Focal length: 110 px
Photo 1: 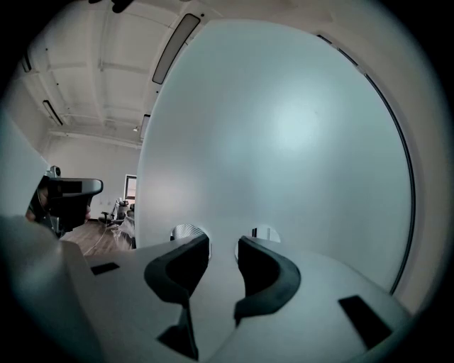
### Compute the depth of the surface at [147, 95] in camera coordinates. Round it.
Approximately 2.0 metres

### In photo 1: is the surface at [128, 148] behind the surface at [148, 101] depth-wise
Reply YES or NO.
YES

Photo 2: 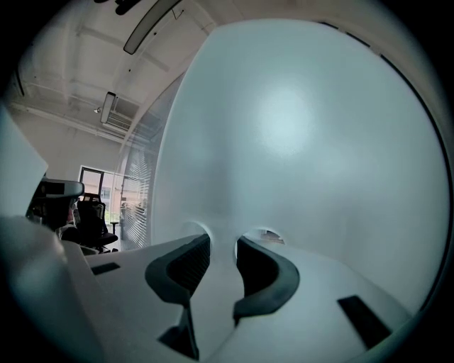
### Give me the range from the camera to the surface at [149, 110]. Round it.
Approximately 1.2 metres

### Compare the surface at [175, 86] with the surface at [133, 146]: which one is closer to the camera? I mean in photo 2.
The surface at [175, 86]

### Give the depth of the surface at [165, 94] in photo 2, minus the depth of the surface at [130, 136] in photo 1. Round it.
-2.1 metres

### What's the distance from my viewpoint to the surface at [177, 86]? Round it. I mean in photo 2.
Approximately 0.8 metres

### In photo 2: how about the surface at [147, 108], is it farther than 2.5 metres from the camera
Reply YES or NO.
NO

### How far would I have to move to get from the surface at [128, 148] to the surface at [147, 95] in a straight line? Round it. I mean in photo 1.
Approximately 2.3 metres

